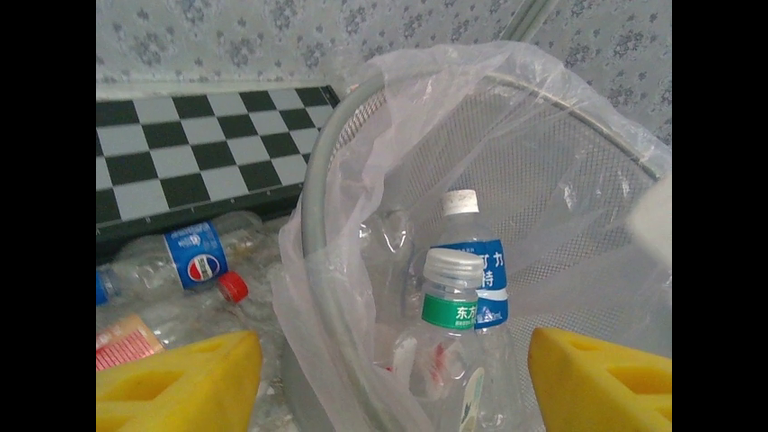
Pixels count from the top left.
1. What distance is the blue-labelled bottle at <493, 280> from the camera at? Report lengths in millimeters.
279 millimeters.
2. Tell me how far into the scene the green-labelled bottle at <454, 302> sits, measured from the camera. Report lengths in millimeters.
233 millimeters.
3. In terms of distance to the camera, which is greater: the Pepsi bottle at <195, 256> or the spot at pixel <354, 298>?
The Pepsi bottle at <195, 256>.
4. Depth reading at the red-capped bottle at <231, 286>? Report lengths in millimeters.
332 millimeters.
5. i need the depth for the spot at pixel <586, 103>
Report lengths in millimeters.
235 millimeters.
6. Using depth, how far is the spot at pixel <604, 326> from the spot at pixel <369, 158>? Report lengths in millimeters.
237 millimeters.
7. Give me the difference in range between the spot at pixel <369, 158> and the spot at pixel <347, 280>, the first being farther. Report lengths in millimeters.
44 millimeters.
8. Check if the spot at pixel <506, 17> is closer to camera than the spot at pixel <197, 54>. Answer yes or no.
No.
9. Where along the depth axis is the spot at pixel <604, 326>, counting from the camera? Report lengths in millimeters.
272 millimeters.
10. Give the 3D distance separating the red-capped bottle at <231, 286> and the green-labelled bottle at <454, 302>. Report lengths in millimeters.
217 millimeters.
